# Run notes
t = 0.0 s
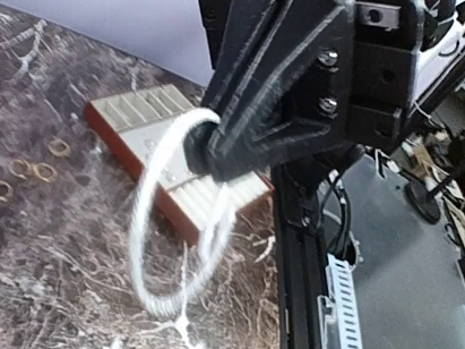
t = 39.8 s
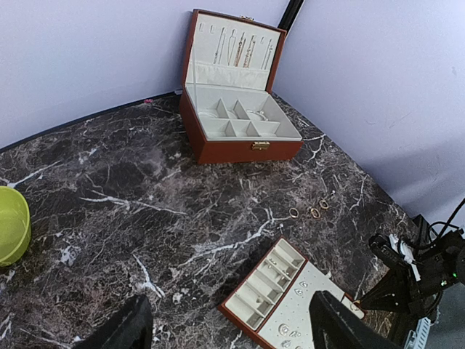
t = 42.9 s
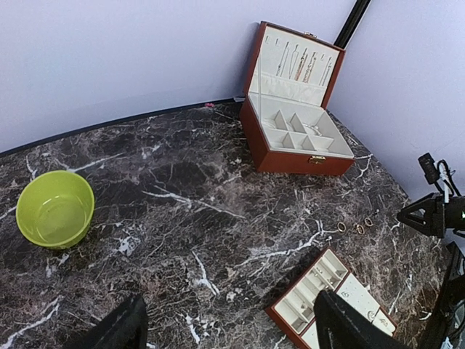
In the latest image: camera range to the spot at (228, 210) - 404 mm
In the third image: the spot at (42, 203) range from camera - 288 mm
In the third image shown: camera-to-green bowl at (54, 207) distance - 299 mm
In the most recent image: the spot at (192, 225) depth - 368 mm
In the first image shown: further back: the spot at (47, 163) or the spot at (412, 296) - the spot at (412, 296)
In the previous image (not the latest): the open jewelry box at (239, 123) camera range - 532 mm
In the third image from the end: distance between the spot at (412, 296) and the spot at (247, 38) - 562 mm
